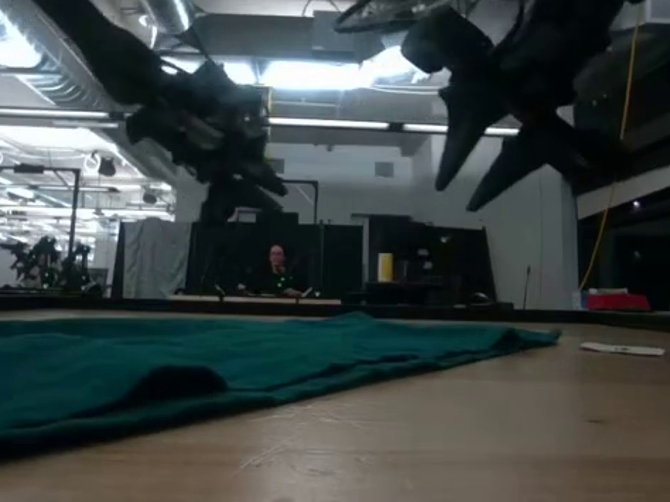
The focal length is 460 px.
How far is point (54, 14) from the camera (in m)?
0.511
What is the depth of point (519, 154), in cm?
34.4
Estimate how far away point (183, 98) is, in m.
0.588
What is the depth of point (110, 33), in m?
0.517
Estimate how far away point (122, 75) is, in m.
0.517
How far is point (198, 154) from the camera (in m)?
0.535
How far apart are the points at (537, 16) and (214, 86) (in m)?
0.388
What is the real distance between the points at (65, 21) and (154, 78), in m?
0.108
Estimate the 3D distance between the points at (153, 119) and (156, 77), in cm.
4.9
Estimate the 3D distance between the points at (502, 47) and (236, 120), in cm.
27.5
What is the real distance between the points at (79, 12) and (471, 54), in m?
0.431
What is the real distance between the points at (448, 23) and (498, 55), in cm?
8.4
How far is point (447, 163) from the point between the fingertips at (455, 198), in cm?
2.9
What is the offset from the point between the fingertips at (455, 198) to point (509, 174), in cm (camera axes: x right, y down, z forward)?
3.4, -1.6, -1.6
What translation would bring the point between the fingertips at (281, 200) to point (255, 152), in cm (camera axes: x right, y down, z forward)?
-3.1, -5.6, 0.2
